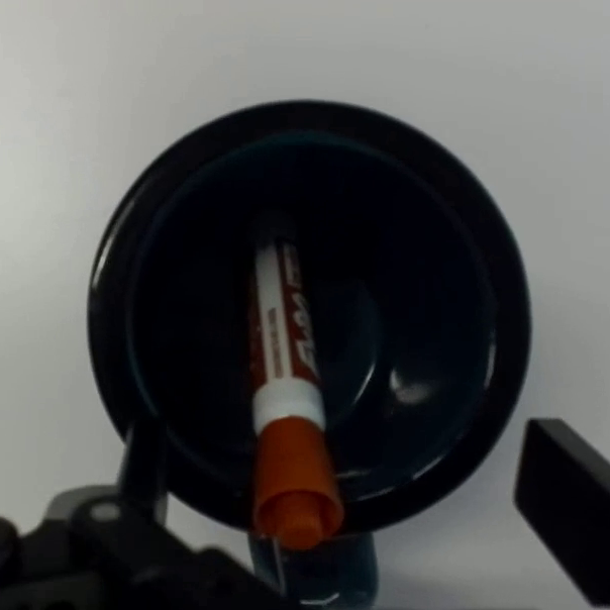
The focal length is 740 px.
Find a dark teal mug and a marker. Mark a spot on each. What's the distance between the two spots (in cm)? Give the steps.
Dark teal mug: pixel (511, 302), depth ~ 17.2 cm
Marker: pixel (287, 333), depth ~ 18.6 cm
Offset in the image plane ~ 5.1 cm
Depth offset = 18.6 - 17.2 = 1.4 cm
Total distance = sqrt(offset in the image plane**2 + depth offset**2) = sqrt(5.1**2 + 1.4**2) = 5.3 cm
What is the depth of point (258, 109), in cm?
17.0
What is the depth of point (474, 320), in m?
0.182
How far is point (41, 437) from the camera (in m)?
0.253
